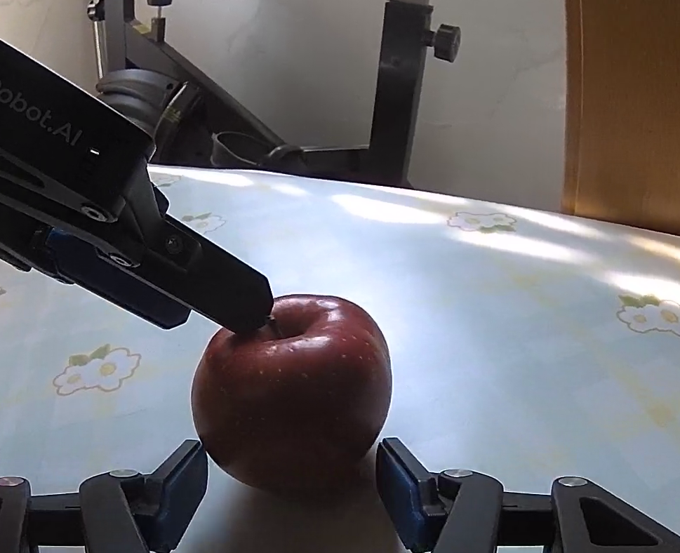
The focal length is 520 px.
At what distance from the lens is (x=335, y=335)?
12.6 centimetres

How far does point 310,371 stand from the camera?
118 millimetres

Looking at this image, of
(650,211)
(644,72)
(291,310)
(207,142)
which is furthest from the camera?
(207,142)

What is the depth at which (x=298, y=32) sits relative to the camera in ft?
3.406

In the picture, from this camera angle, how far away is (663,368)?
0.627ft

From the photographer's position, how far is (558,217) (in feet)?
1.070

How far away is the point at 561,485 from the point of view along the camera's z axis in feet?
0.279

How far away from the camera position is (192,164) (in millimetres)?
939

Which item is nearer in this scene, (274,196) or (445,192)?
(274,196)

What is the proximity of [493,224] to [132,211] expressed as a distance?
0.866 ft

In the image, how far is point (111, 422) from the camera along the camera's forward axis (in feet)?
0.649

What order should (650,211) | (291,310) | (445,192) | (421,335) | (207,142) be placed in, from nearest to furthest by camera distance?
(291,310), (421,335), (650,211), (207,142), (445,192)

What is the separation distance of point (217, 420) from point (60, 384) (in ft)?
0.489

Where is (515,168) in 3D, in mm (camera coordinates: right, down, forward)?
(347, -216, 983)

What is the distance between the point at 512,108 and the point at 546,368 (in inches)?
33.25

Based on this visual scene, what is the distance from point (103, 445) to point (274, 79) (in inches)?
42.06

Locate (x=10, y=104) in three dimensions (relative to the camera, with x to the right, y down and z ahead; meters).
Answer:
(-0.054, -0.030, 0.072)

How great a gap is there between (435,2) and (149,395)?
920mm

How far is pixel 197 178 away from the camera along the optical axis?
468mm

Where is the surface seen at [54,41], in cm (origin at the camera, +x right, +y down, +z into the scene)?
(-69.9, -61.4, 108.5)

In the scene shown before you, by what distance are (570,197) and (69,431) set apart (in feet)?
1.205

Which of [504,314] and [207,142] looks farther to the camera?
[207,142]

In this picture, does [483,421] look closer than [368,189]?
Yes
